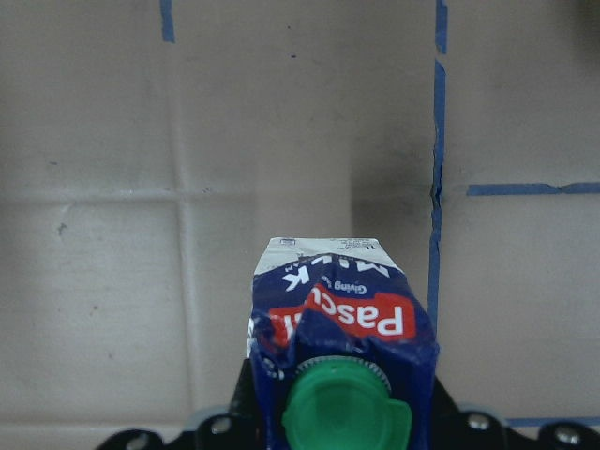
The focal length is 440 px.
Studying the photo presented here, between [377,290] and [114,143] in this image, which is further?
[114,143]

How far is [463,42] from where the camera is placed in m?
0.374

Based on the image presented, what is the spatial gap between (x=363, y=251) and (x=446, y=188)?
22.2 centimetres

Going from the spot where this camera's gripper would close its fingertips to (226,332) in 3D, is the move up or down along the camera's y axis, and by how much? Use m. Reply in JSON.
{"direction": "down", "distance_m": 0.047}

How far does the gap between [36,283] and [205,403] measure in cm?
20.5

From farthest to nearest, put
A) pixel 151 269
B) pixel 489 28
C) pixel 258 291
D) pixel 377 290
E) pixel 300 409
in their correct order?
pixel 151 269 > pixel 489 28 > pixel 258 291 > pixel 377 290 > pixel 300 409

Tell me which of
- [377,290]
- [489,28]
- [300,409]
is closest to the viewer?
[300,409]

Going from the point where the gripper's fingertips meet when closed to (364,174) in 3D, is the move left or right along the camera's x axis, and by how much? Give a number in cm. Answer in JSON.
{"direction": "right", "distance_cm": 4.5}

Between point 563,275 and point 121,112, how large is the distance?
43.7 cm

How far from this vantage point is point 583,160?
390mm

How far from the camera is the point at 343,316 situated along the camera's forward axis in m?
0.147

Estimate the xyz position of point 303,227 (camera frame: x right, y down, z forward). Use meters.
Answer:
(0.002, 0.001, 0.407)

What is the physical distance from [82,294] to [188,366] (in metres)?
0.125

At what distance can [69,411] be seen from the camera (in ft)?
1.473

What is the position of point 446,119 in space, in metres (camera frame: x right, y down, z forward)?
(0.129, -0.095, 0.386)

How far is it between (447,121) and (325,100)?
110mm

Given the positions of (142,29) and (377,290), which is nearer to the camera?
(377,290)

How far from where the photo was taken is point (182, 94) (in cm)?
38.7

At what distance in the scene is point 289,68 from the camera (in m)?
0.381

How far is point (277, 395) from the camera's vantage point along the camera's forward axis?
0.131m

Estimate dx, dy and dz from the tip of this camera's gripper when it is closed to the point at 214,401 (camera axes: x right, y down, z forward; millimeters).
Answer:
(-101, 121, 283)

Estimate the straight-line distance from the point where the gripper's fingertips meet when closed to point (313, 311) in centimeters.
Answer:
3.3

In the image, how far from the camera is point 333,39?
1.233ft

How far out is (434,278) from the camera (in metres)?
0.414

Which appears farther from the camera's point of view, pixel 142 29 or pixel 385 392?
pixel 142 29

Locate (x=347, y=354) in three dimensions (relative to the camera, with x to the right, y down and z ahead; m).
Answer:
(0.014, 0.039, 0.133)

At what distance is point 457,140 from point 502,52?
0.267ft
